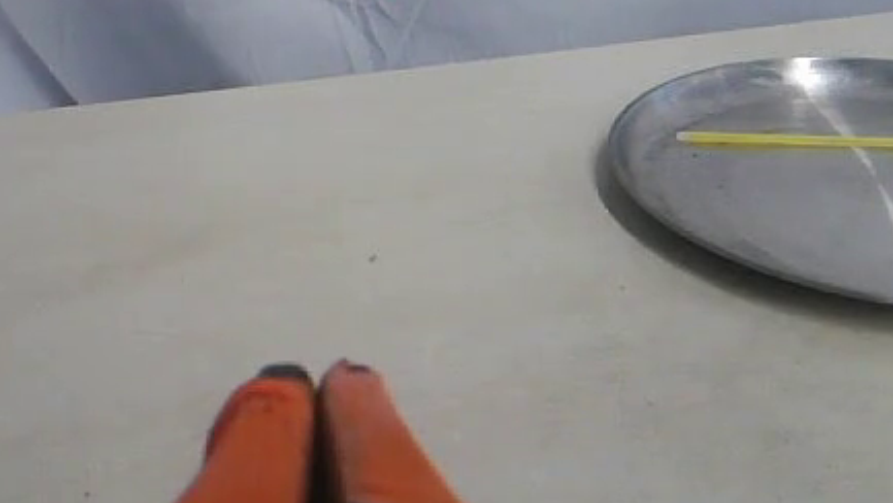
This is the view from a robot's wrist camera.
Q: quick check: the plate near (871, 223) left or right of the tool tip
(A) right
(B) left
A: A
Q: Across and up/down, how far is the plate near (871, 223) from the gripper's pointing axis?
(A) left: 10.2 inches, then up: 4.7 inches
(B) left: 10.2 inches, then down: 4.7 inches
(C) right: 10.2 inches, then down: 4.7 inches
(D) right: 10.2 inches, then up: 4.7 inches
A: C
